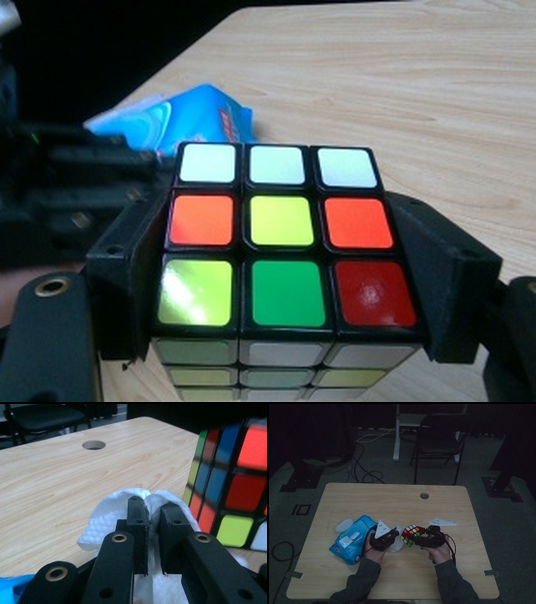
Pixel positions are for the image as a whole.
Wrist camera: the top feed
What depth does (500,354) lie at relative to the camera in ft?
0.219

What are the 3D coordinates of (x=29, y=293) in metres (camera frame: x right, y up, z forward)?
(-0.042, -0.016, 0.060)

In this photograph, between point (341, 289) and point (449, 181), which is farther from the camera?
point (449, 181)

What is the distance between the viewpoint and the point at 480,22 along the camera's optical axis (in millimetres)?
355

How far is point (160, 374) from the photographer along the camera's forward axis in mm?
217

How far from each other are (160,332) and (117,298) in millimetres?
12

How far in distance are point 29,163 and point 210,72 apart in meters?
0.372

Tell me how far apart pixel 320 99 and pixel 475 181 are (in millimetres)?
164

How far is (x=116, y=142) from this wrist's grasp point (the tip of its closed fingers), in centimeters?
9.4

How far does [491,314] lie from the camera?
0.227 ft

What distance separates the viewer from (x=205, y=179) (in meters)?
0.095

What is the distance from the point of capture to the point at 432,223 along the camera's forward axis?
0.268 feet

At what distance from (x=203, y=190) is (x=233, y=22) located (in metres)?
0.563

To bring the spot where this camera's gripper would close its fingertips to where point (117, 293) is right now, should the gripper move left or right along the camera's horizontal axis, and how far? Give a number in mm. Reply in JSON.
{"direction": "left", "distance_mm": 27}

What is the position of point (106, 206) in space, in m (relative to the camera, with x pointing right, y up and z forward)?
(-0.062, -0.002, 0.134)

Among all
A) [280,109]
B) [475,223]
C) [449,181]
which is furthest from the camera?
[280,109]

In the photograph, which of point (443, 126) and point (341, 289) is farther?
point (443, 126)

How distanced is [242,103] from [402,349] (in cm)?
35.4

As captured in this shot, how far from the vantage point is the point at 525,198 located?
223 mm

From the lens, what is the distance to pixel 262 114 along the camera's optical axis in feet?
1.219

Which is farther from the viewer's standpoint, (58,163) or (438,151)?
(438,151)

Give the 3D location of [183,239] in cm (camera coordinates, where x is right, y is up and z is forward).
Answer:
(-2.0, -0.9, 8.3)

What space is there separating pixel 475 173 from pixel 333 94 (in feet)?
0.507

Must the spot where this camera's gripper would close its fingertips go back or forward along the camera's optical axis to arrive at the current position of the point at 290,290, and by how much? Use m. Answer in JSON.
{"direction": "back", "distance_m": 0.034}

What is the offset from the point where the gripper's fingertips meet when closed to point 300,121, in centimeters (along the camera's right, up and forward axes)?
(3.0, 8.2, 22.9)

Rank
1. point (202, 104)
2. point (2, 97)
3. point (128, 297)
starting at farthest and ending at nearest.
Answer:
point (202, 104) → point (2, 97) → point (128, 297)

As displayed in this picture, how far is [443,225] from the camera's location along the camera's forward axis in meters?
0.082
